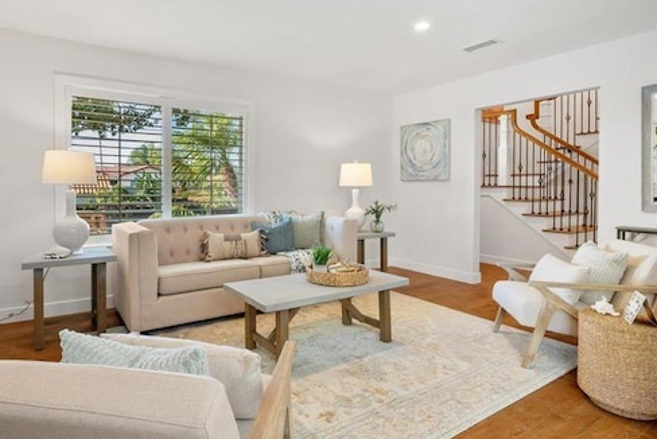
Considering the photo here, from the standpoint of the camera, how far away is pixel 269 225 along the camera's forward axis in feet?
13.6

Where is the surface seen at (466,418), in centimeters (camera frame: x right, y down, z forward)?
(69, 100, 219)

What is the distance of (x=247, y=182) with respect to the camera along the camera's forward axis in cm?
459

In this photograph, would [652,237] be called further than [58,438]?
Yes

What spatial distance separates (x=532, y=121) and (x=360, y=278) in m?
4.88

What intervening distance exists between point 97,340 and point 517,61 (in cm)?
467

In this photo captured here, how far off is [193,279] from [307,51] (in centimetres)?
244

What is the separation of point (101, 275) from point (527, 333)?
11.3 ft

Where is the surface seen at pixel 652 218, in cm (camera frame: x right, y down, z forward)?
(273, -2, 371)

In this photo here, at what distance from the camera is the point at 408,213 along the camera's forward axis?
5831 millimetres

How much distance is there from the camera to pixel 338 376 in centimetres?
255

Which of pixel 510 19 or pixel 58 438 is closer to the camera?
pixel 58 438

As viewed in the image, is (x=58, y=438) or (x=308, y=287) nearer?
(x=58, y=438)

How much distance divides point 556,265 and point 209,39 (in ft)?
10.9

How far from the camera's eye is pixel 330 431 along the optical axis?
200 centimetres

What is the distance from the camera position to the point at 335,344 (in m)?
3.04

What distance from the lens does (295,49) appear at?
3.81m

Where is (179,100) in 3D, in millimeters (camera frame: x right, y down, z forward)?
(-1602, -1279, 4088)

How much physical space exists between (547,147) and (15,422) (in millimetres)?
6504

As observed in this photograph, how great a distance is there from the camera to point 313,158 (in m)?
5.19

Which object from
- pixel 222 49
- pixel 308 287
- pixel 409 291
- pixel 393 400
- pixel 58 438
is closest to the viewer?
pixel 58 438

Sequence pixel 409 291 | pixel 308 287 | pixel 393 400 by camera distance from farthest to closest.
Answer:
1. pixel 409 291
2. pixel 308 287
3. pixel 393 400

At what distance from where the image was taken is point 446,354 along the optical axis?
293 cm
